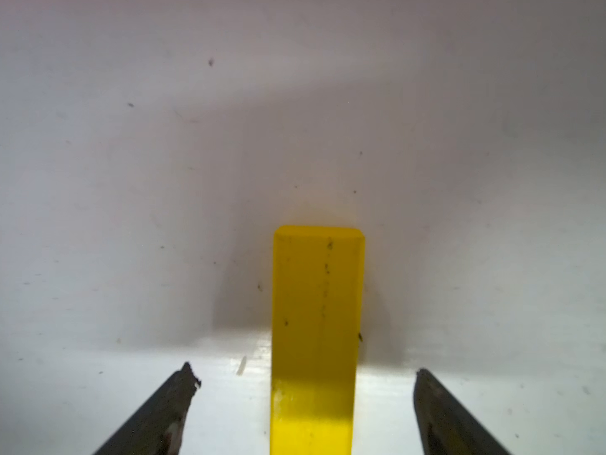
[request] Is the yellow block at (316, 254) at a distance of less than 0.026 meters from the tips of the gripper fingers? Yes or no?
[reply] no
